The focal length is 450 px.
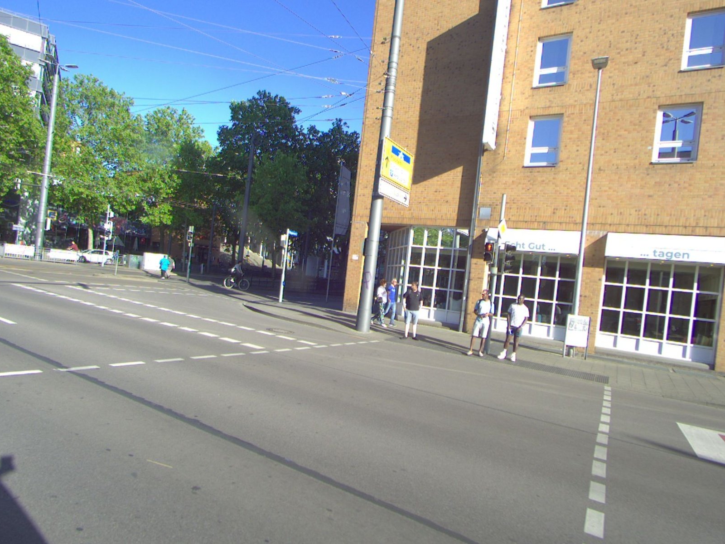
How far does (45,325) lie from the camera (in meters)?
8.44

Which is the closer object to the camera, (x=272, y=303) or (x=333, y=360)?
(x=333, y=360)

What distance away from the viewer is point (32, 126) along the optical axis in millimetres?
41010

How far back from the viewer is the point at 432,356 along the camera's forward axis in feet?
37.7

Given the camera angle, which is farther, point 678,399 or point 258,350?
point 678,399

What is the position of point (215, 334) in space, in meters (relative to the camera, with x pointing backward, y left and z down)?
(-10.30, 3.44, 1.40)

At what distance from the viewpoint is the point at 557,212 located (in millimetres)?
15700

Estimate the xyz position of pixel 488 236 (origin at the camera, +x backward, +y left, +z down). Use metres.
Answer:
(-16.51, -4.60, -1.25)

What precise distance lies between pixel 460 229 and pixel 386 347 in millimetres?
7383

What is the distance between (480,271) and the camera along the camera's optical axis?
55.3 feet

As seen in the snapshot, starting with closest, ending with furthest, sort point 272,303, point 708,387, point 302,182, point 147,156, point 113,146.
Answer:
point 708,387 < point 272,303 < point 302,182 < point 113,146 < point 147,156

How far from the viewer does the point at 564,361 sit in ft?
41.9

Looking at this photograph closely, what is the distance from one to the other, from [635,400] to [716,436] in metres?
2.33

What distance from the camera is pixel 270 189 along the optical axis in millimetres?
32821

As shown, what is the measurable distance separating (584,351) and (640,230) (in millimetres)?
4096

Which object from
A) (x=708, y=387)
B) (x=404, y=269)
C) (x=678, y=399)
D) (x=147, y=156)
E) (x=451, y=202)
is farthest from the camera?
(x=147, y=156)

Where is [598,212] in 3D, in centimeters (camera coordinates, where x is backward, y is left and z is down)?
(-1510, -783, -189)

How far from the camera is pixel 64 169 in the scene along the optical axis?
1757 inches

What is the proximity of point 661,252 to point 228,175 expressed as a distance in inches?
1876

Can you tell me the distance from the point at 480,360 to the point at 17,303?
1168 cm

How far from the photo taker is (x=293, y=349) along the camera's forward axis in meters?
9.74

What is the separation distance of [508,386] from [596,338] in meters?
8.02

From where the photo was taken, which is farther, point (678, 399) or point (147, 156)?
point (147, 156)
